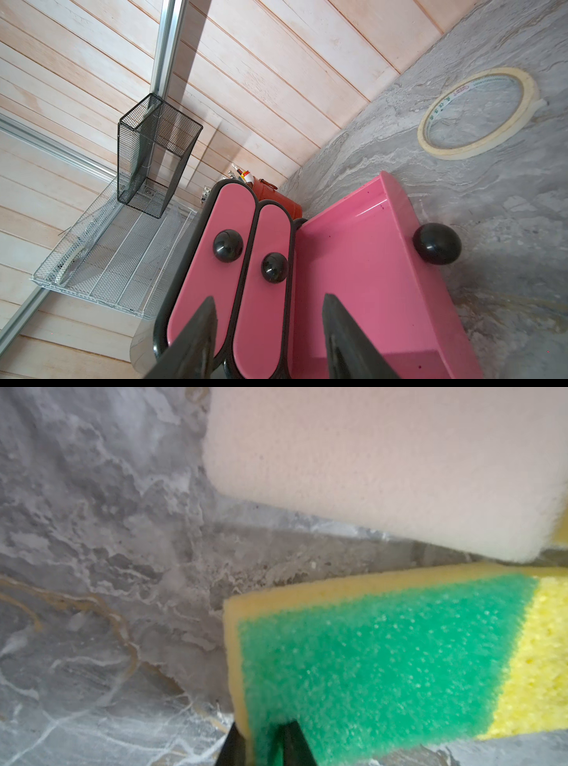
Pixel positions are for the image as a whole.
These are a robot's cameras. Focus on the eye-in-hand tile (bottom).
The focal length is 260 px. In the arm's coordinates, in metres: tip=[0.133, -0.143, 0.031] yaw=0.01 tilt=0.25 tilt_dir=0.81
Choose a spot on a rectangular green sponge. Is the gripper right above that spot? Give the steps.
Rectangular green sponge: pixel (376, 673)
Spot straight below the gripper: (265, 728)
Error right in the image: about 0.042 m
Error up in the image: about 0.017 m
Image right, in the arm's axes = (cos(yaw), sin(yaw)) = (cos(0.01), sin(0.01)) = (1.000, 0.010)
Image up, in the arm's axes = (-sin(yaw), cos(yaw)) = (-0.010, 1.000)
Move = error right * image right + error up * image up = 0.042 * (1.000, 0.010) + 0.017 * (-0.010, 1.000) = (0.042, 0.017) m
New position = tip + move = (0.133, -0.143) + (0.042, 0.017) = (0.175, -0.126) m
Length of the move = sqrt(0.042^2 + 0.017^2) = 0.045 m
Lined up (within 0.02 m)? 0.045 >= 0.02, so no
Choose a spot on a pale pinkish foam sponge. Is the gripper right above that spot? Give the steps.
Pale pinkish foam sponge: pixel (404, 442)
Spot straight below the gripper: (265, 728)
Error right in the image: about 0.040 m
Error up in the image: about 0.089 m
Image right, in the arm's axes = (cos(yaw), sin(yaw)) = (cos(0.01), sin(0.01)) = (1.000, 0.010)
Image up, in the arm's axes = (-sin(yaw), cos(yaw)) = (-0.010, 1.000)
Move = error right * image right + error up * image up = 0.040 * (1.000, 0.010) + 0.089 * (-0.010, 1.000) = (0.039, 0.089) m
New position = tip + move = (0.133, -0.143) + (0.039, 0.089) = (0.172, -0.054) m
Length of the move = sqrt(0.039^2 + 0.089^2) = 0.097 m
Lined up (within 0.02 m)? 0.097 >= 0.02, so no
